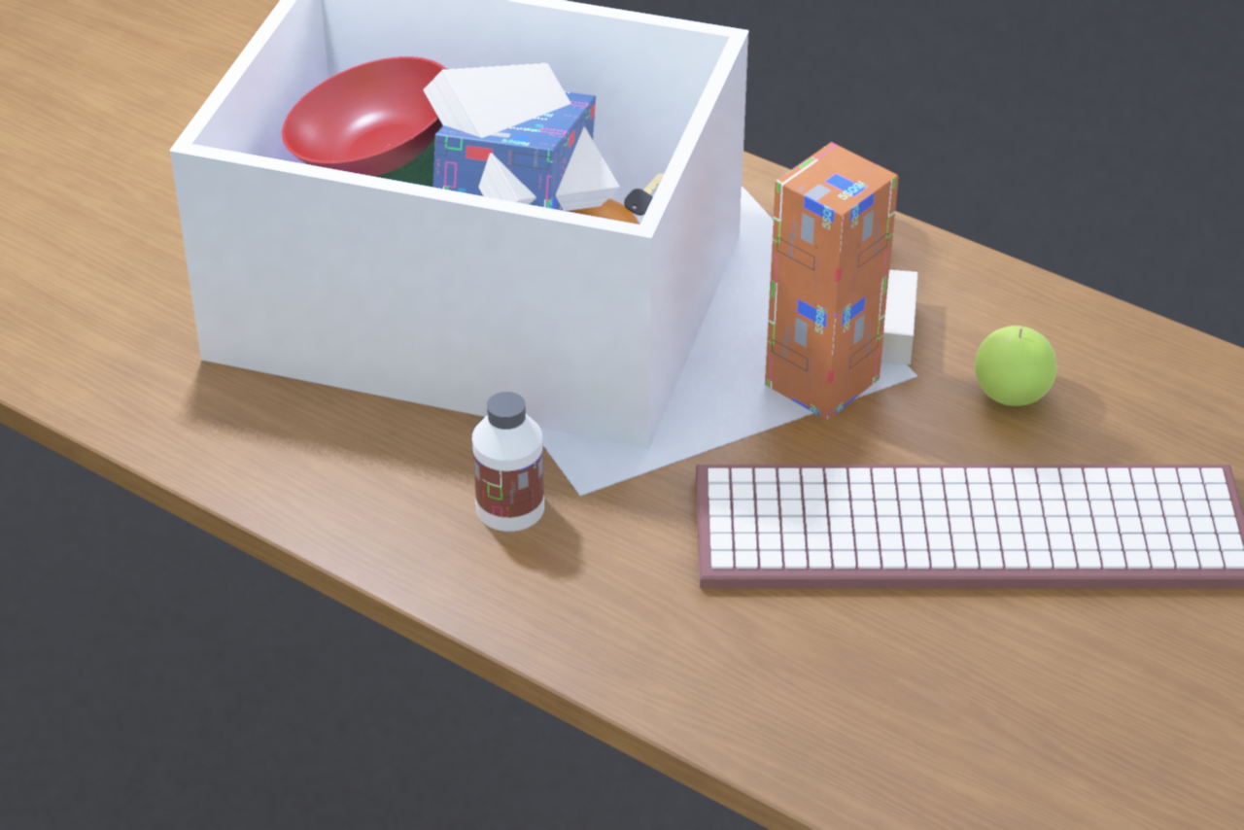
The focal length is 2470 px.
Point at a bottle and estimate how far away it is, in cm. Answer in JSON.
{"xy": [508, 465], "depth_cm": 191.6}
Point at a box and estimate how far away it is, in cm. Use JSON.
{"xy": [829, 279], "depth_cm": 196.7}
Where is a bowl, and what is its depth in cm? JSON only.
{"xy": [365, 118], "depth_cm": 213.3}
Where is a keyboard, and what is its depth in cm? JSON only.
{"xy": [969, 526], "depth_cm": 194.5}
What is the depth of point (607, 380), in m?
1.998
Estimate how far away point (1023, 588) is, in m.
1.917
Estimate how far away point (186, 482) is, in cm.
200.6
